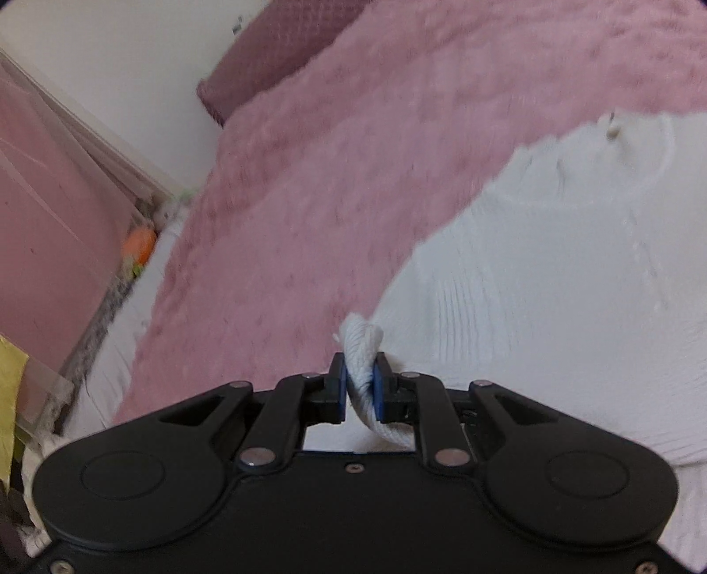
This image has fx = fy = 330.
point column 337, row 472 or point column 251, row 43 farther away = point column 251, row 43
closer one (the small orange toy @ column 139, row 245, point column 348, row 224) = point column 348, row 224
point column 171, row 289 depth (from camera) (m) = 0.927
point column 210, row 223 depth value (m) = 0.928
